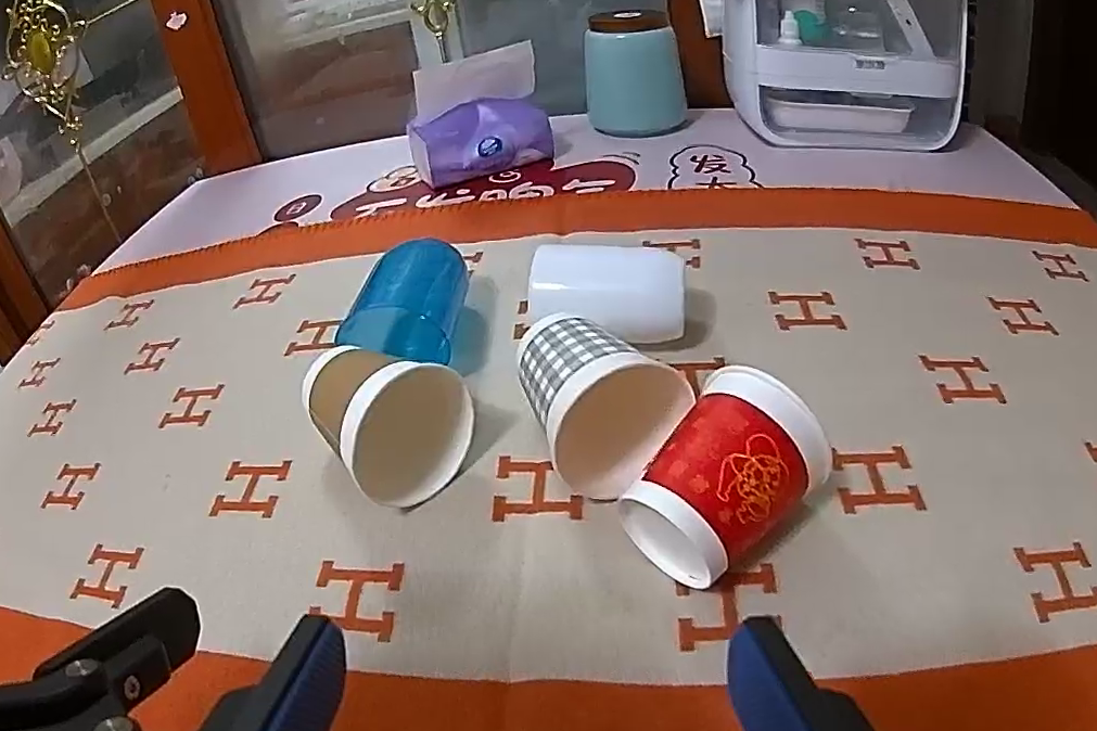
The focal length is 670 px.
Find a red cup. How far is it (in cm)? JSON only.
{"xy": [725, 474], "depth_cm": 25.2}
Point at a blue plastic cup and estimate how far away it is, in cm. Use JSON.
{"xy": [407, 303], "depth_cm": 37.1}
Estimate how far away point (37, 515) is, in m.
0.380
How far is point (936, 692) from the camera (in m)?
0.223
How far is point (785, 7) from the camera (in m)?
0.506
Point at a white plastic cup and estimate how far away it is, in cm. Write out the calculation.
Position in the image: (608, 290)
Edge pixels: (528, 288), (685, 298)
Size in pixels = sqrt((685 - 528)^2 + (298 - 288)^2) = 157 px
Actual size ≈ 9.0 cm
Depth = focal length * actual size / size in pixels = 670 * 9.0 / 157 = 38.4 cm
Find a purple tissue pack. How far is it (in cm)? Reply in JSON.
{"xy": [481, 138], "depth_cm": 61.1}
